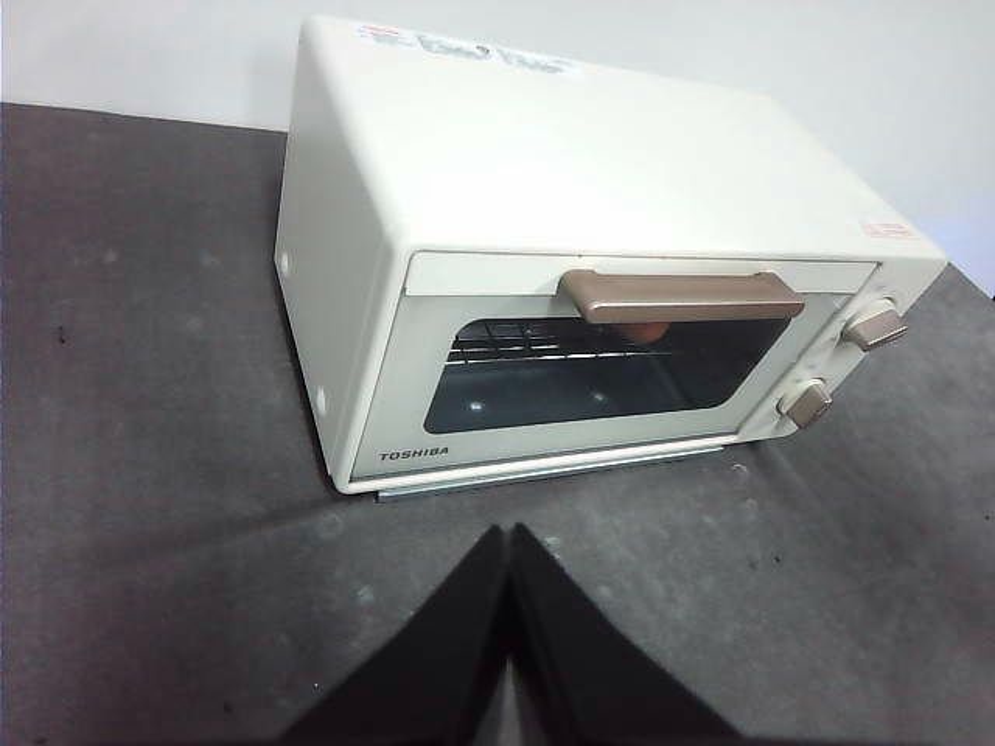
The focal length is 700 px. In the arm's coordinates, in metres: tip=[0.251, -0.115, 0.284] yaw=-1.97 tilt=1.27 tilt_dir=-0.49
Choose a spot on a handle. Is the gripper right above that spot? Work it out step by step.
Handle: pixel (681, 294)
Going straight down, the gripper lands: below the picture
Gap right in the picture ~ 0.101 m
Gap up in the picture ~ 0.209 m
Picture right, in the arm's axes = (cos(yaw), sin(yaw)) = (cos(-1.97), sin(-1.97)) = (-0.389, -0.921)
Picture up, in the arm's axes = (-sin(yaw), cos(yaw)) = (0.921, -0.389)
Move = gap right * picture right + gap up * picture up = 0.101 * (-0.389, -0.921) + 0.209 * (0.921, -0.389) = (0.153, -0.174) m
New position = tip + move = (0.251, -0.115) + (0.153, -0.174) = (0.404, -0.289) m
Length of the move = sqrt(0.153**2 + (-0.174)**2) = 0.232 m
Lined up (within 0.02 m)? 0.232 >= 0.02, so no
